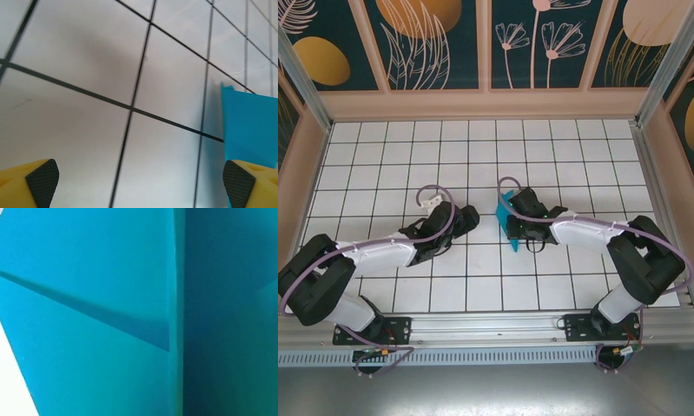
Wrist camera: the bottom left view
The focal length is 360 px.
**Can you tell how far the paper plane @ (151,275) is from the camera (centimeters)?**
It's roughly 9.1 cm from the lens.

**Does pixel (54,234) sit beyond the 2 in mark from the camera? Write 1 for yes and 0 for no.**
1

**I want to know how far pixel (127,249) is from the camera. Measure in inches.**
Estimated at 3.6 in.

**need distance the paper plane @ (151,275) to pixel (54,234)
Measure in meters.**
Looks like 0.027 m.

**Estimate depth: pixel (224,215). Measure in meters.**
Looks like 0.088 m.

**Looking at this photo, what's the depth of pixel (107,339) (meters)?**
Around 0.093 m.

